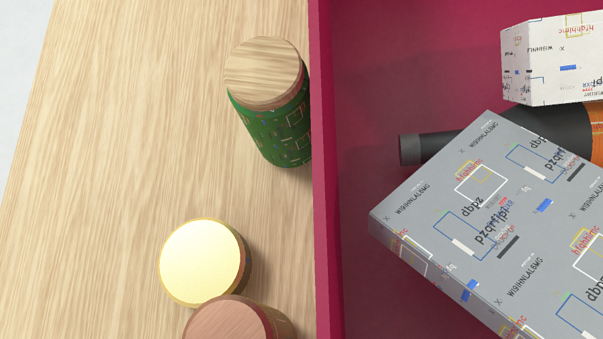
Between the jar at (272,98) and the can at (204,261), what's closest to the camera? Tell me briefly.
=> The jar is closest.
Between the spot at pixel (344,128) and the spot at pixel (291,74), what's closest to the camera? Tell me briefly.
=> Closer: the spot at pixel (291,74)
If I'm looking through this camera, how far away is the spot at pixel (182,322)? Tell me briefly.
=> 0.45 m from the camera.
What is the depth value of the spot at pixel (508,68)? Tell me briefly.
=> It's about 0.41 m away.
